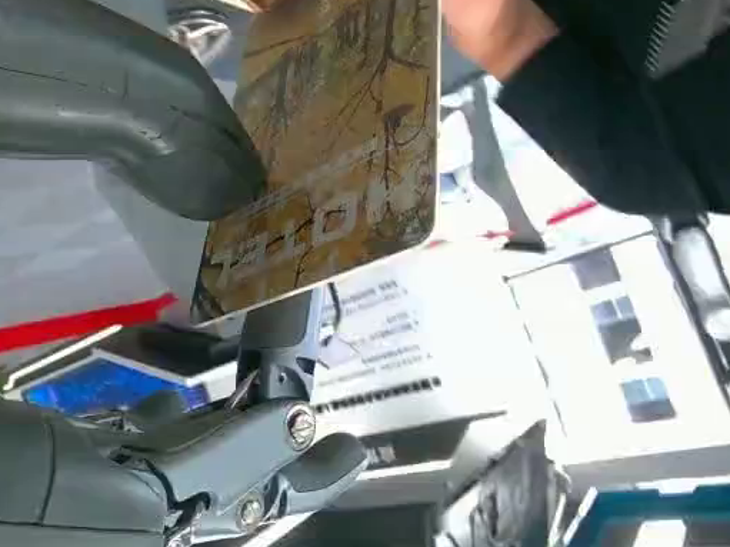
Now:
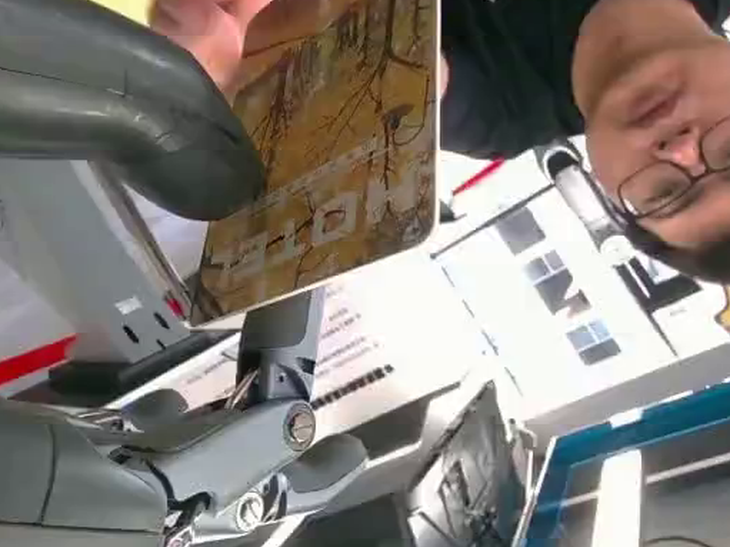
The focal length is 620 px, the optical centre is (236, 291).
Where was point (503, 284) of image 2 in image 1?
[567, 318]
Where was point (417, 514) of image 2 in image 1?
[444, 535]
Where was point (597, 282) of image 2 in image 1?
[672, 342]
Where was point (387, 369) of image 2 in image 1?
[434, 381]
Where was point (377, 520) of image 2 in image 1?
[391, 526]
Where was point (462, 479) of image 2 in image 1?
[494, 509]
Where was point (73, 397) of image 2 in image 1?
[163, 360]
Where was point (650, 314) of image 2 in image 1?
[724, 387]
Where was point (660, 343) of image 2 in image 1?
[727, 418]
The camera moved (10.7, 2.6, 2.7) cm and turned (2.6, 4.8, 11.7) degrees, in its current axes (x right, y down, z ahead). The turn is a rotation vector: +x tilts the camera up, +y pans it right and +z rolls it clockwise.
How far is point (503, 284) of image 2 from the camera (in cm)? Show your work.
In image 1: (567, 318)
Lens distortion: small
With the camera's turn undone = (567, 318) rotated by (-2.6, -4.8, -11.7) degrees = (505, 284)
Shift in x = 505 - 503 = 2 px, too small to triangulate
Depth ~ 582.8 cm
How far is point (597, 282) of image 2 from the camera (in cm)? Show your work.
In image 1: (672, 342)
Lens distortion: small
With the camera's turn undone = (672, 342) rotated by (-2.6, -4.8, -11.7) degrees = (603, 287)
Shift in x = 603 - 597 = 6 px, too small to triangulate
Depth ~ 543.2 cm
